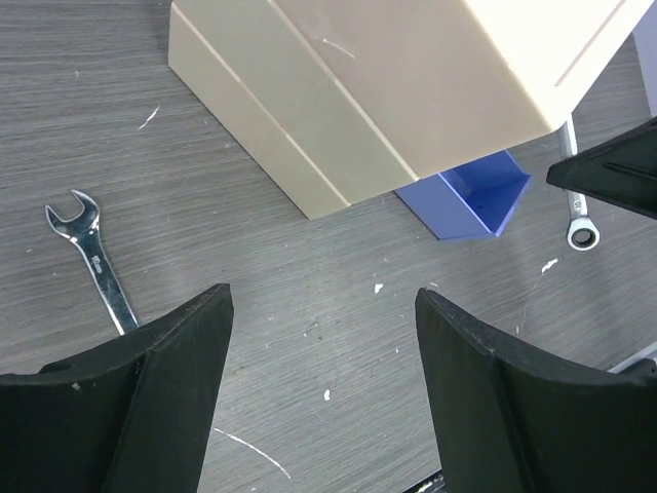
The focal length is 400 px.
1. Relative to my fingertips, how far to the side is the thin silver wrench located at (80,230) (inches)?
left 6.8in
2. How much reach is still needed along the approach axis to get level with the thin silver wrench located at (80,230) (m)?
0.106m
